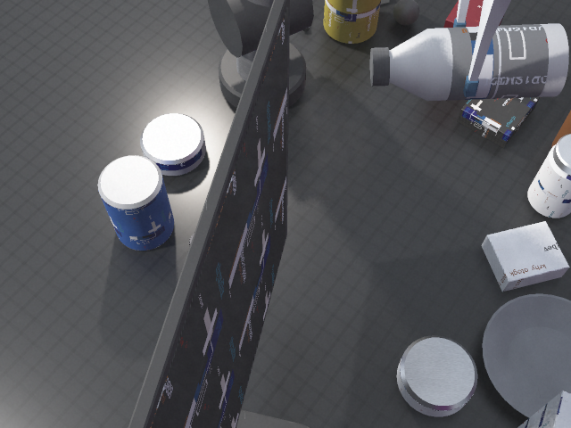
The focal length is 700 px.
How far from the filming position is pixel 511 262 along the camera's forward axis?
83.8 centimetres

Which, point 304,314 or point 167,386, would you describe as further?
point 304,314

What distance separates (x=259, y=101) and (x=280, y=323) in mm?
447

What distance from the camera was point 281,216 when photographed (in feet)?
2.185

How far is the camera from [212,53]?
104.5 centimetres

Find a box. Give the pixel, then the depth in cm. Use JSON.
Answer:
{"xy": [497, 117], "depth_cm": 95.0}

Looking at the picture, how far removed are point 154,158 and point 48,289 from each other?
21.1 cm

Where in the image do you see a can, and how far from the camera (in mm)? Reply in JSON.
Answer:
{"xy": [136, 201], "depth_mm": 785}

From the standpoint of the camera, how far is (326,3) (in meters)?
1.017

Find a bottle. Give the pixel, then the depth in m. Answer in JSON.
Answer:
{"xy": [451, 57], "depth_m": 0.527}

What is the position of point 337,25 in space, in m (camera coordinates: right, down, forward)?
(0.077, -0.278, 1.026)

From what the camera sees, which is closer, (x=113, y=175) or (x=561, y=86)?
(x=561, y=86)

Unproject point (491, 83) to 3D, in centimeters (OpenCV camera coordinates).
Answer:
(15.7, -10.0, 53.3)

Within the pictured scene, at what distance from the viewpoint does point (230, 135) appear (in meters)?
0.399

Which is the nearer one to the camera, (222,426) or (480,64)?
(480,64)

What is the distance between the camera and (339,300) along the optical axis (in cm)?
84.4

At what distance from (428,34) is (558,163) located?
1.199 feet

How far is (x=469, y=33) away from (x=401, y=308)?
0.397m

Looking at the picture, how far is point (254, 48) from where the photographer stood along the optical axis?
2.891ft

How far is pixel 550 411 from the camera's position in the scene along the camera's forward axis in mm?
645
